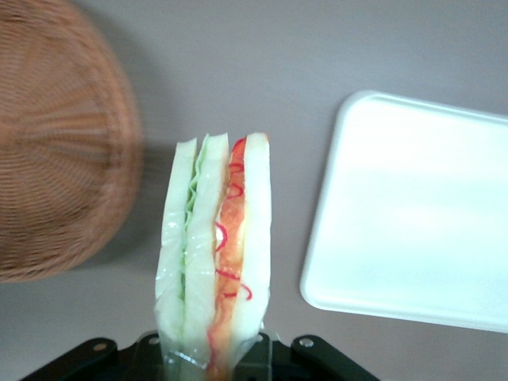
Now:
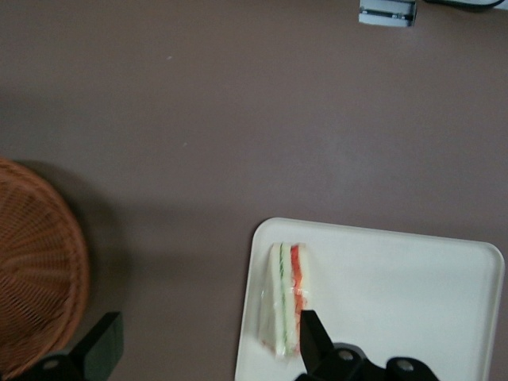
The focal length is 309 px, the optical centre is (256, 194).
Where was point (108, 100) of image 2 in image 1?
out of view
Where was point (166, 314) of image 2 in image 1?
hidden
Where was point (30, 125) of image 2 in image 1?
out of view
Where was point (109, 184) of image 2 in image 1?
[164, 40]
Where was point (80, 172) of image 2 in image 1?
[125, 19]
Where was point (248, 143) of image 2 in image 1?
out of view
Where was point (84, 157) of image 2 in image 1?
out of view
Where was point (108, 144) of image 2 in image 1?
out of view
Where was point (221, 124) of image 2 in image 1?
out of view
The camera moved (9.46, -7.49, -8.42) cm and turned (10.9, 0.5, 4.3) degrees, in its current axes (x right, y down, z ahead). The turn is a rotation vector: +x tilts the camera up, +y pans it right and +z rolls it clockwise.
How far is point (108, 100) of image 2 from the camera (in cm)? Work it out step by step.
Match in image 1: out of view, so can't triangulate
Estimated depth ~ 42.1 cm
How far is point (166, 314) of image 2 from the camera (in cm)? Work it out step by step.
Match in image 1: hidden, so can't triangulate
Estimated depth ~ 43.0 cm
